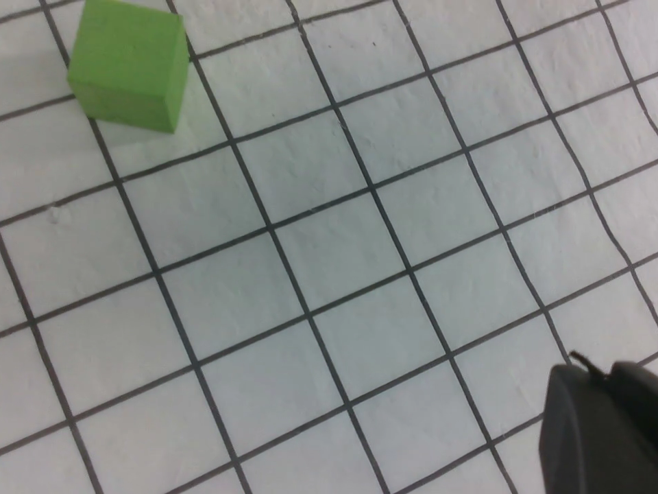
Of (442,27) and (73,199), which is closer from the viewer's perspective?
(73,199)

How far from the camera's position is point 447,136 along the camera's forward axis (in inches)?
10.66

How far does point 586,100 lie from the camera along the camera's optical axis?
28.5cm

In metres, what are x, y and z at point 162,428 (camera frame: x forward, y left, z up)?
(0.231, 0.061, -0.067)

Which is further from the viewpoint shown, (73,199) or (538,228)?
(538,228)

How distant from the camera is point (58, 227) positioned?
0.240 metres

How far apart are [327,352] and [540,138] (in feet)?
0.446

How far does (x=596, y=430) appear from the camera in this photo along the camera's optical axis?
3.58 inches

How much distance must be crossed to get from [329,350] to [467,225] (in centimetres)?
8.0

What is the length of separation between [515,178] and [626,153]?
57mm

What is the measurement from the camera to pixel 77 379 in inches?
9.07

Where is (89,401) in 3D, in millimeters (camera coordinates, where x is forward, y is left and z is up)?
(229, 87, -56)

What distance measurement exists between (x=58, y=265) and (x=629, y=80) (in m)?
0.263

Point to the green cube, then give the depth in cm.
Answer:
(126, 65), 22.3 cm

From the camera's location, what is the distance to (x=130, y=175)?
0.814 feet

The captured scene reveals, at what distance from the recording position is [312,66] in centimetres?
26.8

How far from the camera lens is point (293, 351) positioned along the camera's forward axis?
0.797 ft

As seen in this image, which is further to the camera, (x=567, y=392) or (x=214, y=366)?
(x=214, y=366)
